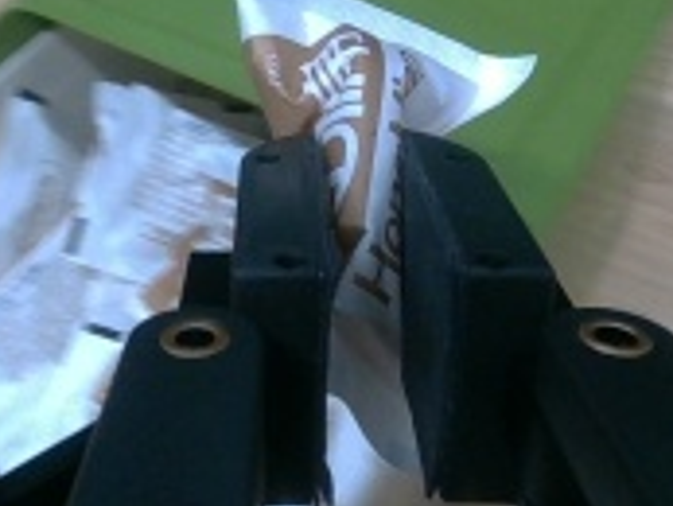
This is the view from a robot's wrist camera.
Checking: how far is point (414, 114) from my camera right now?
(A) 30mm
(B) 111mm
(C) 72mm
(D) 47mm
(B)
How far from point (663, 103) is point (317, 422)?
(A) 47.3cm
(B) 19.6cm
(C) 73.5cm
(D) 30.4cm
(D)
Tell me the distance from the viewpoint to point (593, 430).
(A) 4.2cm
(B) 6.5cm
(B)
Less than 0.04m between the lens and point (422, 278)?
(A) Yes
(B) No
(B)
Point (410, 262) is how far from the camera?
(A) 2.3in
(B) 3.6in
(B)
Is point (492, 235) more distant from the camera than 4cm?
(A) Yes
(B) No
(A)
